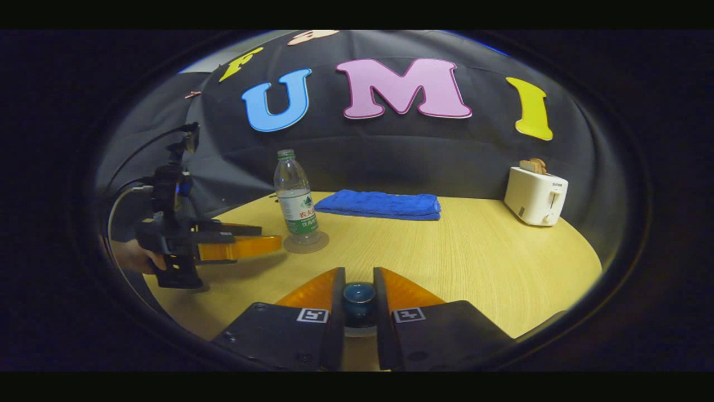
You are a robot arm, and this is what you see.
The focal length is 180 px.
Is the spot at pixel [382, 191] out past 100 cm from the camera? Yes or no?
no
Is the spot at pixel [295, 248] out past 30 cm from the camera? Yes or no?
yes
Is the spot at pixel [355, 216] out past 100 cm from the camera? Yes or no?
no
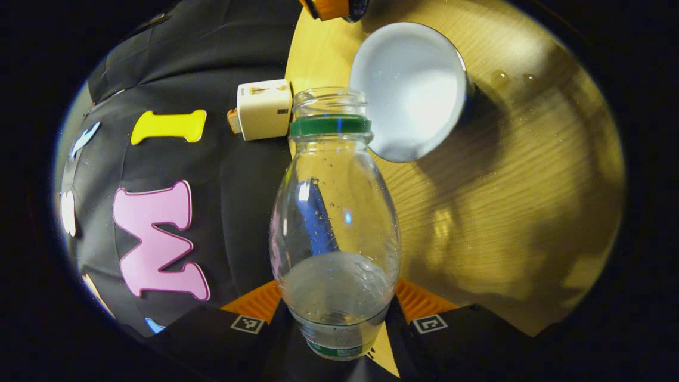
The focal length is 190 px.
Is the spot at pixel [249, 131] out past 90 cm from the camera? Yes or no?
no
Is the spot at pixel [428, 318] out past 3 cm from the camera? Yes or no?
yes
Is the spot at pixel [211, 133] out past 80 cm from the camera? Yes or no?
no
